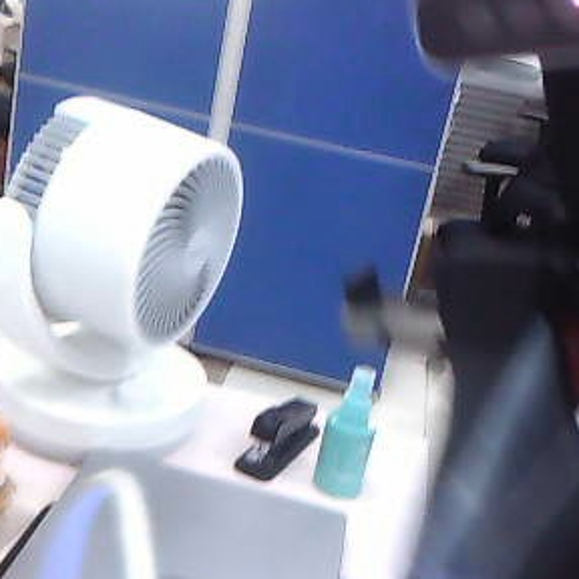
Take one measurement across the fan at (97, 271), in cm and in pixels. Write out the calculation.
True size ≈ 30.8 cm
Opposite edges: (60, 457), (130, 112)
Size in pixels = √((130 - 60)² + (457 - 112)²) = 352 px
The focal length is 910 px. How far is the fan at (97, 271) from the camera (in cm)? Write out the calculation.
Distance from the camera = focal length × true size / size in pixels = 910 × 30.8 / 352 = 79.6 cm
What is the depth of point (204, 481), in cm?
78.0
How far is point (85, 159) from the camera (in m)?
0.757
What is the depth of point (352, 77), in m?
2.574
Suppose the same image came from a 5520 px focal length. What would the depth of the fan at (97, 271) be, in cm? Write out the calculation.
Distance from the camera = focal length × true size / size in pixels = 5520 × 30.8 / 352 = 483.0 cm
